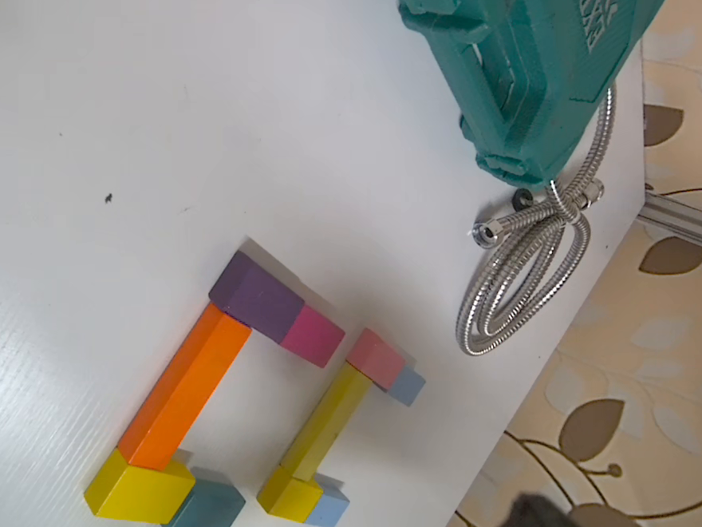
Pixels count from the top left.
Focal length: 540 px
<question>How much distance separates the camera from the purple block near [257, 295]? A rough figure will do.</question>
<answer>Depth: 29 centimetres.</answer>
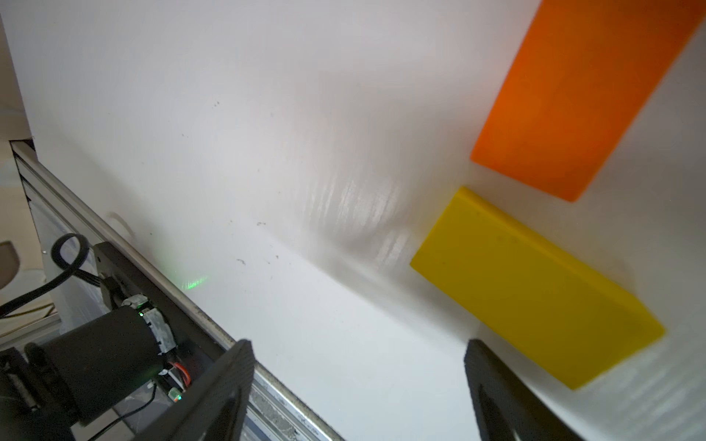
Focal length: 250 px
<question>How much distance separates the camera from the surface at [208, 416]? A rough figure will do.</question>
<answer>Depth: 7 centimetres.</answer>
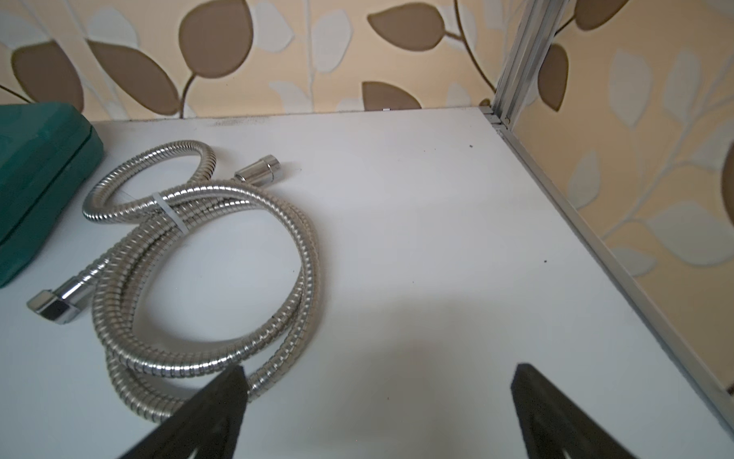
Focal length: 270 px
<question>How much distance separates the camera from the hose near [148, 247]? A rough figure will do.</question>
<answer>Depth: 22 centimetres.</answer>
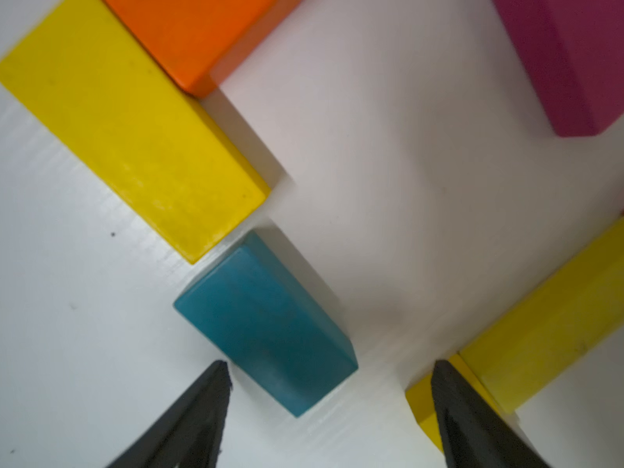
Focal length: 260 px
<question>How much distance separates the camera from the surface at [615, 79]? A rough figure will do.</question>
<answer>Depth: 8 centimetres.</answer>
